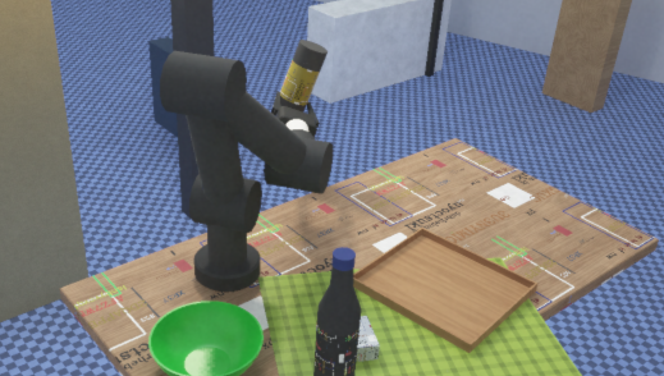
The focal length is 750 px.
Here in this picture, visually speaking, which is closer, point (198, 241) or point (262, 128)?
point (262, 128)

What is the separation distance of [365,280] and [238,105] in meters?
0.417

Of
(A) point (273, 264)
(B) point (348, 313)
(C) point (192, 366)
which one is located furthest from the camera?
(A) point (273, 264)

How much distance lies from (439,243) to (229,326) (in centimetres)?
46.2

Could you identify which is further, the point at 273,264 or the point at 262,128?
the point at 273,264

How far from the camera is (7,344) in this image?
86.41 inches

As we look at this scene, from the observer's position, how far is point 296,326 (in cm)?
119.7

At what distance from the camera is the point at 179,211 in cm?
287.7

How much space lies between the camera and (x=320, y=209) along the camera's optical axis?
59.43 inches

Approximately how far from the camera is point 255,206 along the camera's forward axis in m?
1.234

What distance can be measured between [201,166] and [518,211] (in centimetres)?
71.6

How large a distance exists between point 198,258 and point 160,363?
0.275 m

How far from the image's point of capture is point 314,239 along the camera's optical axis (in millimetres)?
1414

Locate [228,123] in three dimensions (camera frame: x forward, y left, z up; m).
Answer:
(1.077, 0.150, 0.093)

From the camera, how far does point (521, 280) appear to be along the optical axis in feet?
4.347

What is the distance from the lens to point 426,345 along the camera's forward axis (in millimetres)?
1178

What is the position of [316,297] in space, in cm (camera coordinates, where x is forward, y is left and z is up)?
(126.5, 2.6, -18.5)

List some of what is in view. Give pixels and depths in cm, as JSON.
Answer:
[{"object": "bowl", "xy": [206, 343], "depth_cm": 114.5}, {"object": "tray", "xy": [444, 288], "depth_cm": 130.3}, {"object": "bottle", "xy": [302, 74], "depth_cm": 147.8}]
